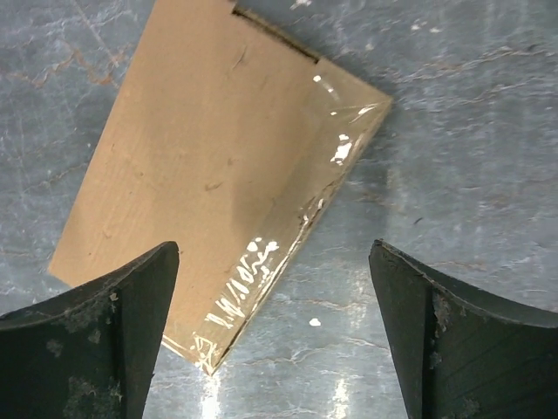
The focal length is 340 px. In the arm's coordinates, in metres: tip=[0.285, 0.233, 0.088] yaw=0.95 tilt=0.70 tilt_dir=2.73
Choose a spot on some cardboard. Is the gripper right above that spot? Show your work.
Cardboard: pixel (235, 133)
Going straight down, the gripper lands at: (285, 228)
Gap right in the picture: about -0.026 m
Gap up in the picture: about 0.052 m
Picture right, in the arm's axes = (cos(yaw), sin(yaw)) = (cos(0.95), sin(0.95)) = (0.582, 0.813)
Picture up, in the arm's axes = (-sin(yaw), cos(yaw)) = (-0.813, 0.582)
Move = gap right * picture right + gap up * picture up = -0.026 * (0.582, 0.813) + 0.052 * (-0.813, 0.582) = (-0.057, 0.009) m
Target = tip + move = (0.285, 0.233) + (-0.057, 0.009) = (0.228, 0.242) m
Distance to move = sqrt((-0.057)^2 + 0.009^2) = 0.058 m
Lined up (within 0.02 m)? 0.058 >= 0.02, so no
